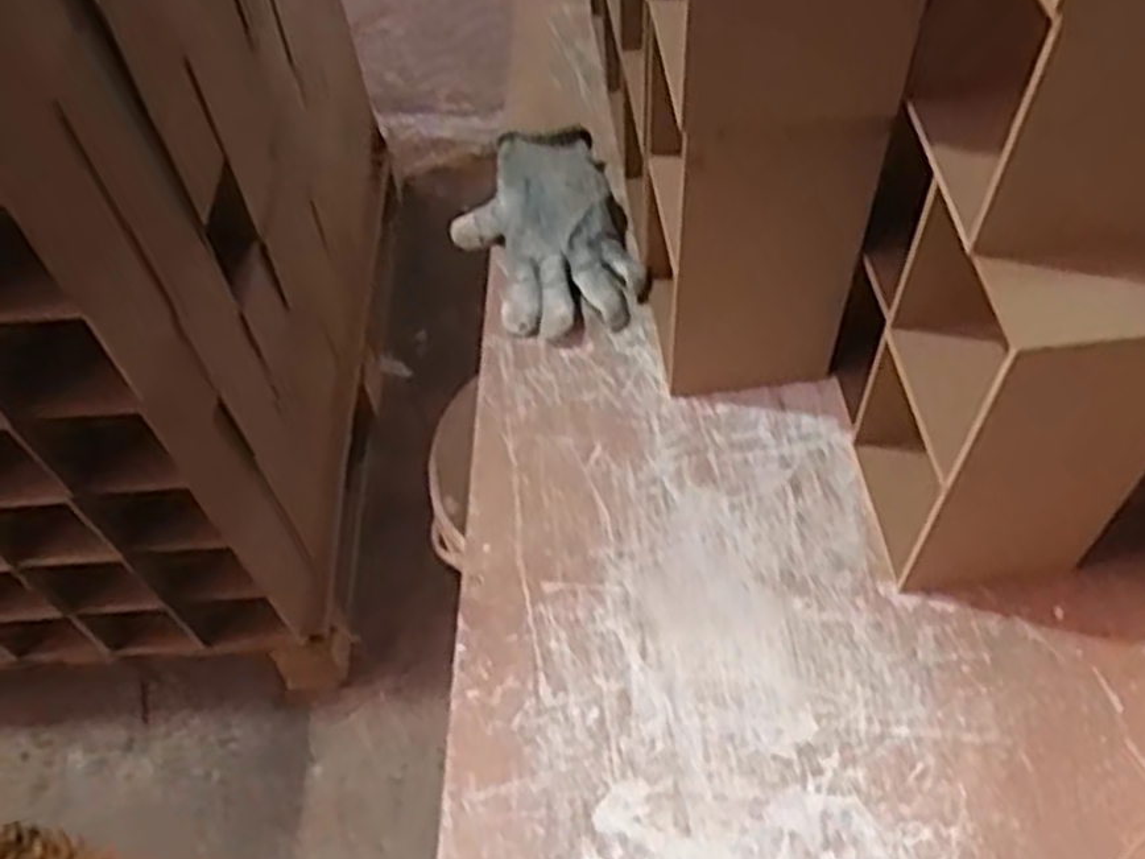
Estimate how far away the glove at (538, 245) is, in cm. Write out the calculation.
Edge pixels: (499, 138), (574, 330)
Actual size ≈ 15.0 cm
Apparent size = sqrt((574 - 499)^2 + (330 - 138)^2) = 206 px
Focal length ≈ 1020 px
Distance from the camera = focal length * actual size / apparent size = 1020 * 15.0 / 206 = 74.3 cm
